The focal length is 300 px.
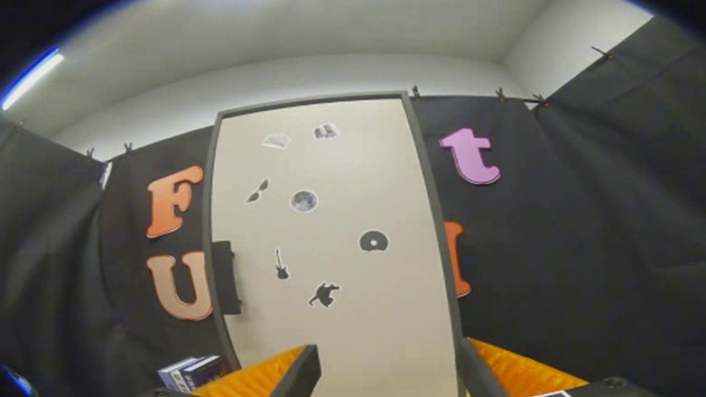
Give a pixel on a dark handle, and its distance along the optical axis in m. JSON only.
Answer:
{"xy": [225, 276], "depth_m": 0.441}

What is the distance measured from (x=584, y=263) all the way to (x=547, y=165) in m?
0.419

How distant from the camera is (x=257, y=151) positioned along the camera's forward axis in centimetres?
52.2

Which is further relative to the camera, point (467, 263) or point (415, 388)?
point (467, 263)

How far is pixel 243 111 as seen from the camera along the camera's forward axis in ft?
1.825

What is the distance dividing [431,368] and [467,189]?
65.8cm

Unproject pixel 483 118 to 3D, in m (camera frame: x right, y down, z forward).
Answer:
(0.459, -0.352, 0.974)

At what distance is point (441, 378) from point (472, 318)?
453mm

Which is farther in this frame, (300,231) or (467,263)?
(467,263)

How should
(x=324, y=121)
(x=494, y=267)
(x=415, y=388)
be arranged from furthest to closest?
(x=494, y=267), (x=324, y=121), (x=415, y=388)

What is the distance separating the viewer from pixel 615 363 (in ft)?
1.758

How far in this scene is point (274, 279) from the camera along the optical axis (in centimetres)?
45.0

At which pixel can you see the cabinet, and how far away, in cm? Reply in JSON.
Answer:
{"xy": [341, 270], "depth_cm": 45.0}

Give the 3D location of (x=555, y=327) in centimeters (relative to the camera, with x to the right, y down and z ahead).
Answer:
(66.2, 45.7, 71.0)

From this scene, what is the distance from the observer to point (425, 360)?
15.67 inches

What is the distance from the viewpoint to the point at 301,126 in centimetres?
53.6

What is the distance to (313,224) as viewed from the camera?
1.558 ft

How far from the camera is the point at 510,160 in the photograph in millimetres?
910

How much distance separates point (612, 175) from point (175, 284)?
1.511 m
